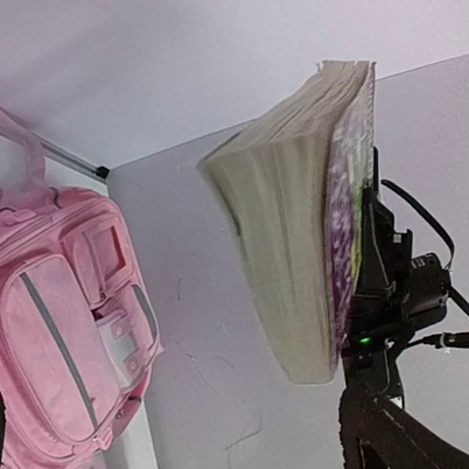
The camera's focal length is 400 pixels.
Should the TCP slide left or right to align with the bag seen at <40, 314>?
left
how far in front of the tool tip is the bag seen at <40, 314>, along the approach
24.9 centimetres
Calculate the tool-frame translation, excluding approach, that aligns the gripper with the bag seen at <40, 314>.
14.9 centimetres to the left / 19.2 centimetres down
